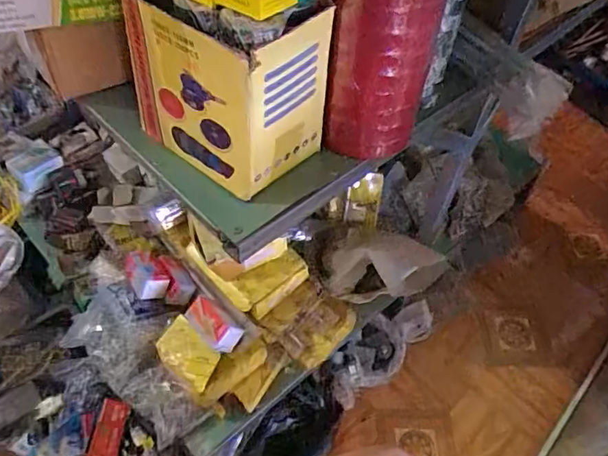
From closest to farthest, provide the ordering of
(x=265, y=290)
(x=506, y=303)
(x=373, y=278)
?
1. (x=265, y=290)
2. (x=373, y=278)
3. (x=506, y=303)

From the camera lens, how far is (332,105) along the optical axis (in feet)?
1.757

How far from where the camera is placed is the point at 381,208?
1094 millimetres

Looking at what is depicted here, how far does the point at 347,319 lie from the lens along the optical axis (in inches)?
38.95

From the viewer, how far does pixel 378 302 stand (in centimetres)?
102.4

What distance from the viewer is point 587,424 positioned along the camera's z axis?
1.047 meters

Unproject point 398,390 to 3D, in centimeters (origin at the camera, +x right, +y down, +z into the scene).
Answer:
(21.7, 37.2, 116.1)

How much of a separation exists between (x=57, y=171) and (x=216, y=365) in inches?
23.56

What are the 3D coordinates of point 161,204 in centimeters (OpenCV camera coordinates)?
(-28.9, -4.7, 101.3)

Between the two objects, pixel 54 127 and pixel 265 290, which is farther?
pixel 54 127

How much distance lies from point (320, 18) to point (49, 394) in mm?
871

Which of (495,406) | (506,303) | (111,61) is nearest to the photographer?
(111,61)

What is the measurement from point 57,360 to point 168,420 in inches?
10.72

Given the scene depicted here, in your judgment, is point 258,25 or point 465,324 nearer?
point 258,25

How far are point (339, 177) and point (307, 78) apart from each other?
4.74 inches

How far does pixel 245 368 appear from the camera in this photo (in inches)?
35.34

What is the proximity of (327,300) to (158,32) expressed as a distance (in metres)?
0.661

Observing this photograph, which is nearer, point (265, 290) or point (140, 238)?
point (265, 290)

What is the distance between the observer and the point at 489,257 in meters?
1.337

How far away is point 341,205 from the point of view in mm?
1108

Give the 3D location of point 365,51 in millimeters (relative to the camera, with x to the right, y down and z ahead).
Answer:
(59, -172, 481)

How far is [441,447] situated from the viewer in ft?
3.598

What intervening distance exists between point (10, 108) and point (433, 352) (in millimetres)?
1236
